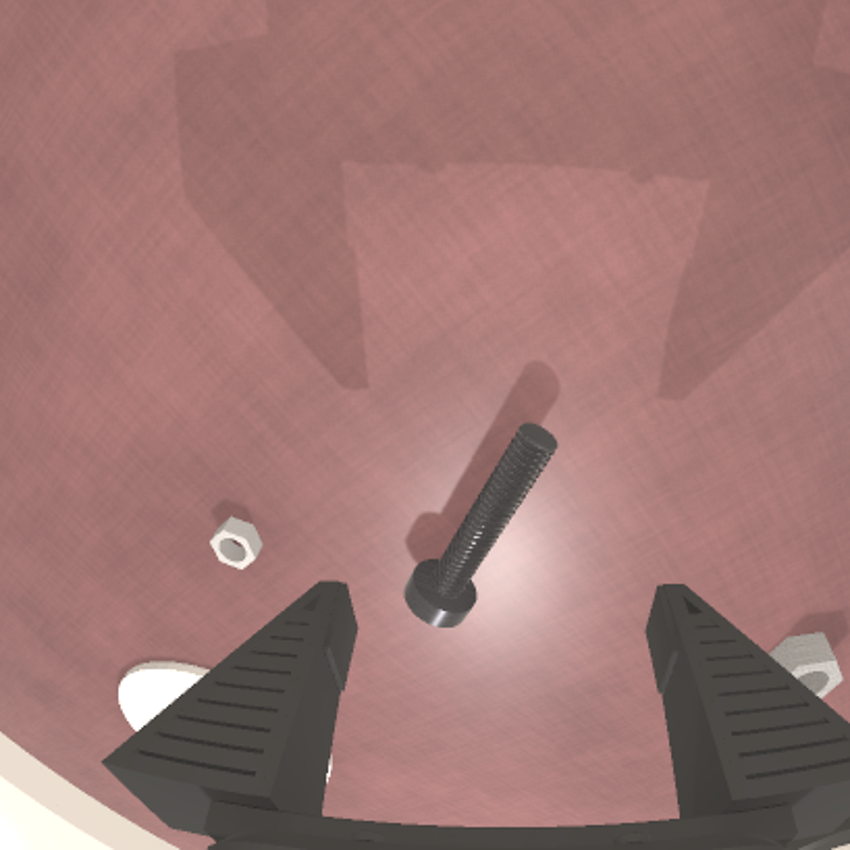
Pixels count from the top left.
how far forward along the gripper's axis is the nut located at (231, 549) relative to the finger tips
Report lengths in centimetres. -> 3.8 cm
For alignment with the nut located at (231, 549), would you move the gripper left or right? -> Left
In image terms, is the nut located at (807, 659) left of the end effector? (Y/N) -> N
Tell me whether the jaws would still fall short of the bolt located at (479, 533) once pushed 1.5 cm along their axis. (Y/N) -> Y
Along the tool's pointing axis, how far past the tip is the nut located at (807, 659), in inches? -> 1.0 in
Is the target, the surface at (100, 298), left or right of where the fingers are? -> Left
